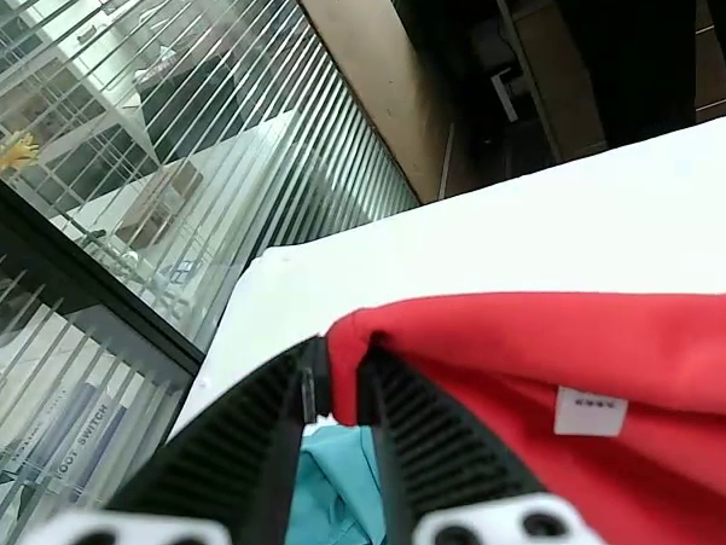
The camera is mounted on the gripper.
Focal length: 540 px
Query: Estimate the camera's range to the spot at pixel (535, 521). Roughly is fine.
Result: 8 cm
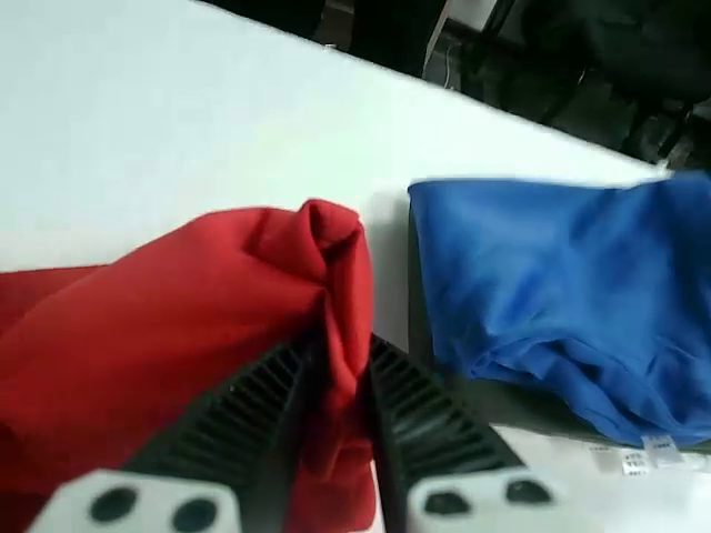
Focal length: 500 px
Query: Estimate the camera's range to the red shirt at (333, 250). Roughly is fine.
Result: 14 cm
